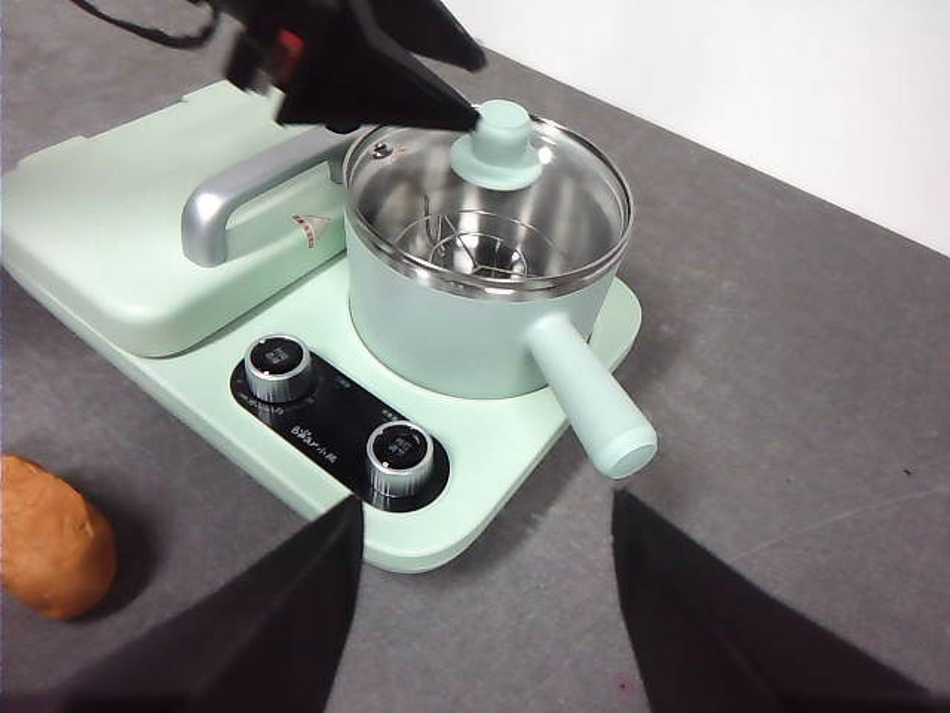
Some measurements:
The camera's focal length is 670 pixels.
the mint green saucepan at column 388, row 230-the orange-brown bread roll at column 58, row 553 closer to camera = The orange-brown bread roll.
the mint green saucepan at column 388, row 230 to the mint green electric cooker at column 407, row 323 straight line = 0.053 metres.
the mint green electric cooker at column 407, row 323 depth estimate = 0.344 metres.
